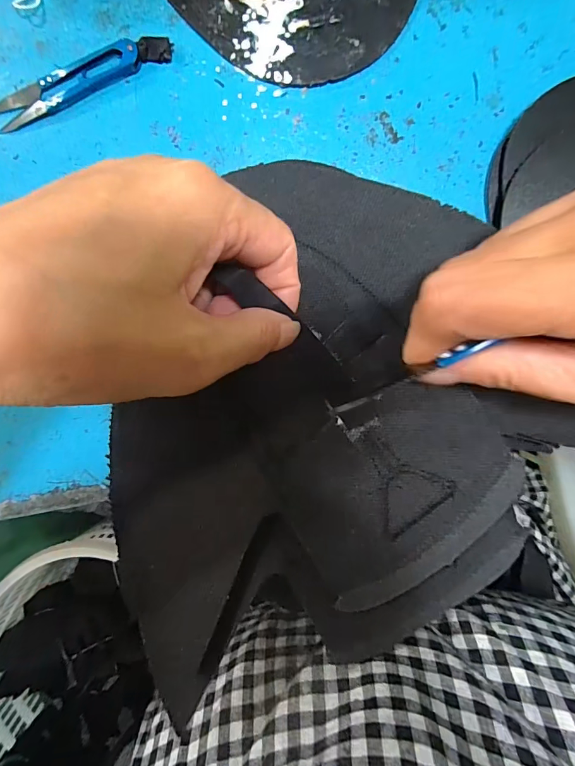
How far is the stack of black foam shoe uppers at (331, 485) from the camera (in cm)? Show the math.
Edge pixels: (335, 169), (335, 659)
Actual size ≈ 19.3 cm
Size in pixels = 659 − 169 = 490 px
Focal length ≈ 380 px
Depth = focal length × actual size / size in pixels = 380 × 19.3 / 490 = 15.0 cm
